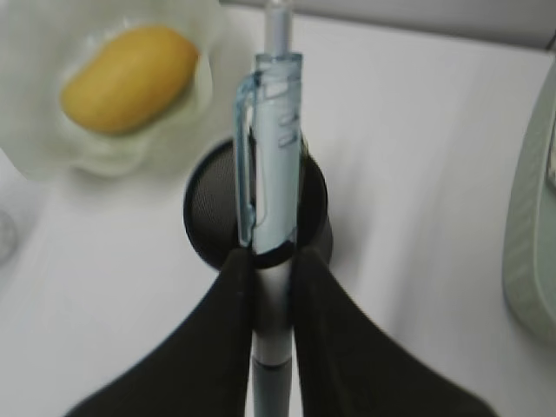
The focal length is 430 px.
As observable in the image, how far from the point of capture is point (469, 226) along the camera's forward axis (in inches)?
11.98

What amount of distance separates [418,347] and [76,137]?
1.099ft

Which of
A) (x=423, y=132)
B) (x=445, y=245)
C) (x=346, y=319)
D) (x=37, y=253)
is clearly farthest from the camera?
(x=37, y=253)

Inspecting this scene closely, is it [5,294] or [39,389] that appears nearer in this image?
[39,389]

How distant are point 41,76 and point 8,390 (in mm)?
273

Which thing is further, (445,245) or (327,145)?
(327,145)

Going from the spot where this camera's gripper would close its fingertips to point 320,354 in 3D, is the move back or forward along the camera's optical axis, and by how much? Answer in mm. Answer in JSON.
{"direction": "back", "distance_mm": 48}

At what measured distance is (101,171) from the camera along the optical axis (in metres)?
0.322

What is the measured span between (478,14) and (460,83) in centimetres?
6.1

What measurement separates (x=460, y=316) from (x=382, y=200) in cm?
9.5

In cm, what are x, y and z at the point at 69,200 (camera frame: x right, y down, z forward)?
(-18.1, 0.7, 36.9)

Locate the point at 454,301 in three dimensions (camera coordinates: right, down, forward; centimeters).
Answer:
(11.9, 7.4, 29.1)

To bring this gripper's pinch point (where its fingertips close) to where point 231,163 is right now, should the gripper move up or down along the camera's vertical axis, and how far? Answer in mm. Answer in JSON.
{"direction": "up", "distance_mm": 43}

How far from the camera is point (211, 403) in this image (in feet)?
0.186

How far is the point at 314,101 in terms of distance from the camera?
0.353 meters

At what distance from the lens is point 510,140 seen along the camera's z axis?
1.041 feet

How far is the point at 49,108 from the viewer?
0.402 m

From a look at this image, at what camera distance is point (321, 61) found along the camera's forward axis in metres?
0.363

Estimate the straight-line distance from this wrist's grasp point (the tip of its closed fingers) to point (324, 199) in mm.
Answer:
112

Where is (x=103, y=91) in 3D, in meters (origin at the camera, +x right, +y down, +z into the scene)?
(-0.142, -0.081, 0.345)

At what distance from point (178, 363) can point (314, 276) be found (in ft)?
0.130

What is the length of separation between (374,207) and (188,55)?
0.198 meters

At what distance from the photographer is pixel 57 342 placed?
332 mm

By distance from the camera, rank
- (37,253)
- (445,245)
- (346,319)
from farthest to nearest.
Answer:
1. (37,253)
2. (445,245)
3. (346,319)

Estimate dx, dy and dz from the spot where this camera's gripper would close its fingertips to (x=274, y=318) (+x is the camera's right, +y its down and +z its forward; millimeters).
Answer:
(0, 7, -11)

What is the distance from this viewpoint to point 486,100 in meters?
0.329
